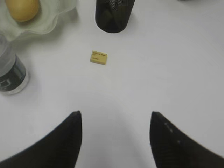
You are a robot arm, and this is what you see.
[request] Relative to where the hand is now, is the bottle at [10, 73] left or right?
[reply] left
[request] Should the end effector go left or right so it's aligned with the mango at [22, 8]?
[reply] left
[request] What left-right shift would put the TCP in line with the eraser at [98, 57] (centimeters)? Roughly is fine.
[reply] 3 centimeters to the left
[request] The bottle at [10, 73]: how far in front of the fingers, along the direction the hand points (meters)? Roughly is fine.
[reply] 0.14 meters
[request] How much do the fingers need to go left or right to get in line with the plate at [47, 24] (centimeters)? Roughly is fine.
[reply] 13 centimeters to the left
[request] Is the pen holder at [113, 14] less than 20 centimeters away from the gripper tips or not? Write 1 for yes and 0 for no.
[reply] 0
